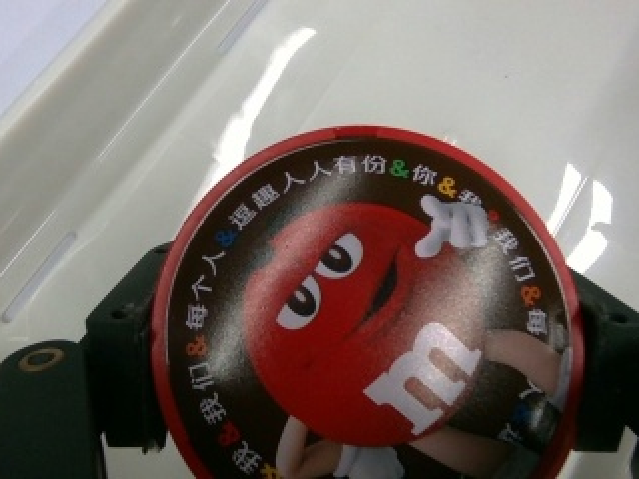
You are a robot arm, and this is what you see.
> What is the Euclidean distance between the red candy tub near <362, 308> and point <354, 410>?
1.5 centimetres
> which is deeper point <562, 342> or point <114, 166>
Point <114, 166>
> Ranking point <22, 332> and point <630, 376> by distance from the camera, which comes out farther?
Point <22, 332>
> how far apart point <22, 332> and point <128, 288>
8.6 centimetres
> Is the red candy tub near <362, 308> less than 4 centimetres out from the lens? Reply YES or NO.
NO
